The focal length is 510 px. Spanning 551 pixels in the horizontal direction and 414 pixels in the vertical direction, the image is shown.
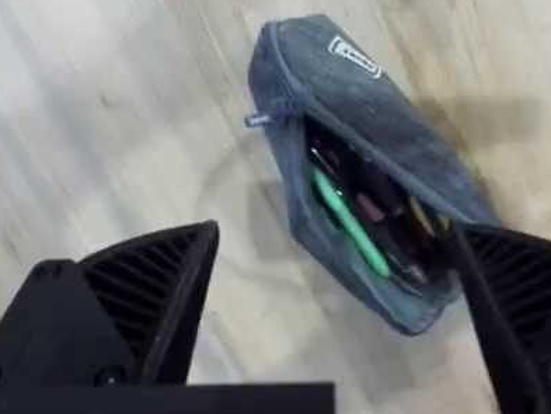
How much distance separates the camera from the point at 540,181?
1.227ft

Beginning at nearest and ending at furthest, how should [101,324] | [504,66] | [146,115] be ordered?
[101,324]
[504,66]
[146,115]

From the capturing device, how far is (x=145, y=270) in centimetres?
16.2

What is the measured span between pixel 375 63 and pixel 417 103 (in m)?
0.057

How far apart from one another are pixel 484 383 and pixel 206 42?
0.352 metres

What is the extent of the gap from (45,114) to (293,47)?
0.205 metres

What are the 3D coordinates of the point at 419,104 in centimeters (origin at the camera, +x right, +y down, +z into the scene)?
(10.7, -7.6, 37.0)

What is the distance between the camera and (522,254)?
148 millimetres

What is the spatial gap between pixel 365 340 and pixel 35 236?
0.276m

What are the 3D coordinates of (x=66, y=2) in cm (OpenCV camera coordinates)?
(-14.7, -14.6, 37.8)

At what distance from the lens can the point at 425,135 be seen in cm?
31.1

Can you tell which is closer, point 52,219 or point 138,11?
point 138,11

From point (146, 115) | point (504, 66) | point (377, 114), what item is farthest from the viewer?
point (146, 115)

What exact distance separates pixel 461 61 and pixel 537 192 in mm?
117

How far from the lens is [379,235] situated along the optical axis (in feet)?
1.151

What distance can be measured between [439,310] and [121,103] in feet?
0.910

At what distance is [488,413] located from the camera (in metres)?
0.425

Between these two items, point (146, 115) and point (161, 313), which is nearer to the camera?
point (161, 313)

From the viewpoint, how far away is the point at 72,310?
136 mm

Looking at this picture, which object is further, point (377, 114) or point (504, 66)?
point (504, 66)

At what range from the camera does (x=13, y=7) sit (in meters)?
0.383

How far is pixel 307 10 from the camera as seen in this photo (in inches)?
14.26

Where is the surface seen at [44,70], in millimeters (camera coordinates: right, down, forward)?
(-168, -100, 393)
